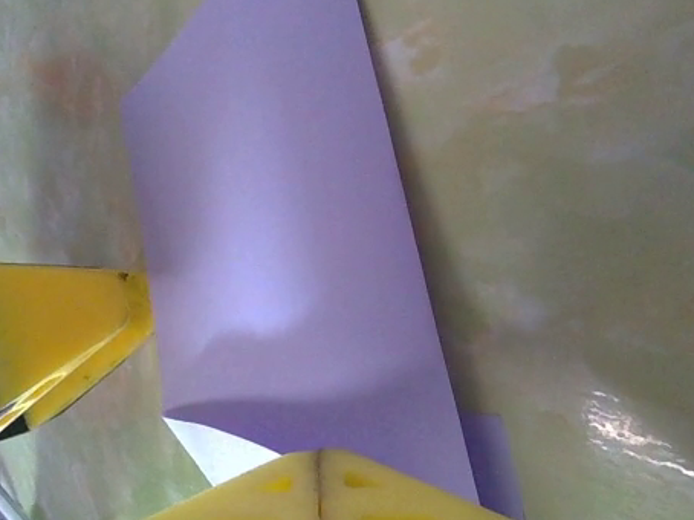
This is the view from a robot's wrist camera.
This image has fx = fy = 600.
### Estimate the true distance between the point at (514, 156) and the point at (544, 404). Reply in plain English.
The distance separating the point at (514, 156) and the point at (544, 404) is roughly 0.045 m.

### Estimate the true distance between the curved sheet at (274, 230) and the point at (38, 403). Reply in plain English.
The distance separating the curved sheet at (274, 230) and the point at (38, 403) is roughly 0.108 m.

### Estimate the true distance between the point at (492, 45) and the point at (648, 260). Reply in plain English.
The distance separating the point at (492, 45) and the point at (648, 260) is roughly 0.044 m.

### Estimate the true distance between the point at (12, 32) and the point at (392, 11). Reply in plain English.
The distance separating the point at (12, 32) and the point at (392, 11) is roughly 0.205 m.

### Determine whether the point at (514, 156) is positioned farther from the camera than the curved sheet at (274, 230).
no

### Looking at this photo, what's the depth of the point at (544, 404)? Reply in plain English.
Measured from the camera, the point at (544, 404) is 0.112 m away.

